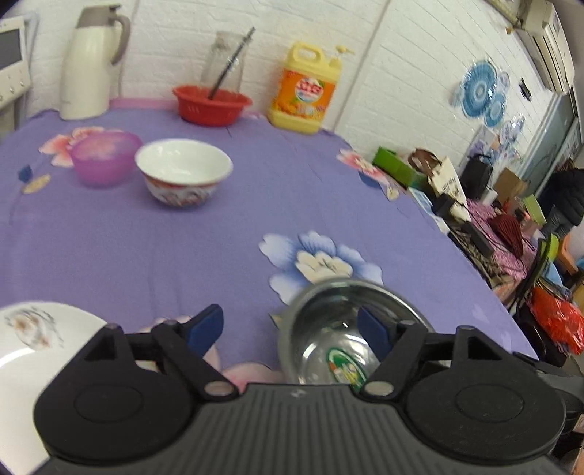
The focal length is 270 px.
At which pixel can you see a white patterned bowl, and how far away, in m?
[184,172], 0.324 m

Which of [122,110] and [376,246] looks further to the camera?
[122,110]

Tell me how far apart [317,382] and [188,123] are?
530 millimetres

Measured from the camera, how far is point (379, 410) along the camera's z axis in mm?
50

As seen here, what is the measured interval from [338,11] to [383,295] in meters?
0.76

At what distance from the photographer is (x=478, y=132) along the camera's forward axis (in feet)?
3.55

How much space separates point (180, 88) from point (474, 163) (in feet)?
4.59

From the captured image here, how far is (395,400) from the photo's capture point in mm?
55

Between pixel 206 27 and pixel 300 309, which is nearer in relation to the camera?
pixel 300 309

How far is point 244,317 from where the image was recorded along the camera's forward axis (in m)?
0.21

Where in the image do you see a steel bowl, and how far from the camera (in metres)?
[340,329], 0.221 metres

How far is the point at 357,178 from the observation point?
52.7cm

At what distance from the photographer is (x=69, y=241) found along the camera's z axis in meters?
0.20

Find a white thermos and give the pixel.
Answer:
[91,62]

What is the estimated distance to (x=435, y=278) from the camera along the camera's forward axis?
349 mm

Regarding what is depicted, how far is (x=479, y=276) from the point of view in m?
0.40

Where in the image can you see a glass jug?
(224, 62)

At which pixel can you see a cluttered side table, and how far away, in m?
(483, 218), 1.037 m

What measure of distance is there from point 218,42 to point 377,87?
0.56 metres

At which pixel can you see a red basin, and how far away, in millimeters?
(212,104), 470 millimeters

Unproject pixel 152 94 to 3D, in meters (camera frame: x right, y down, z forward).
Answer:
(-0.356, -0.363, 0.558)

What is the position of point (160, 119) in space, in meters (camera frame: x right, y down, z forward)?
(-0.282, -0.252, 0.493)
